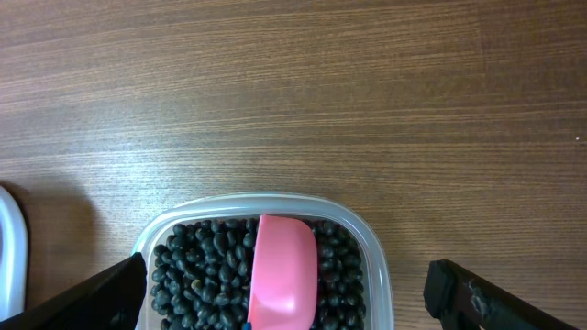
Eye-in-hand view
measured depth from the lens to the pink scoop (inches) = 6.0
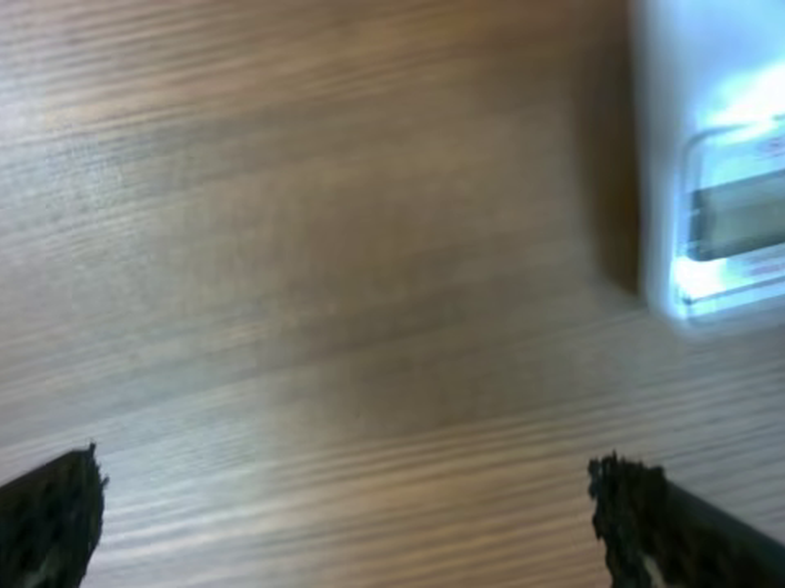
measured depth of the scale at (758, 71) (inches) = 5.6
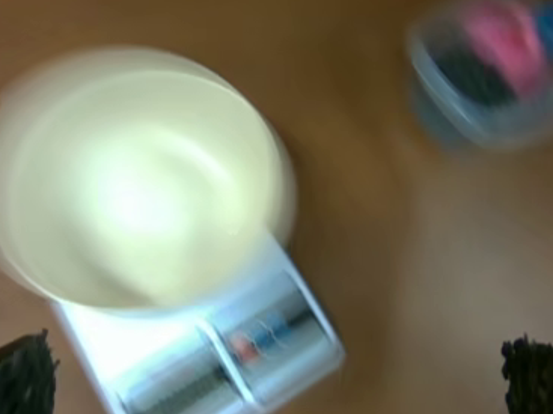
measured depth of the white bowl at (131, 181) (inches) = 13.5
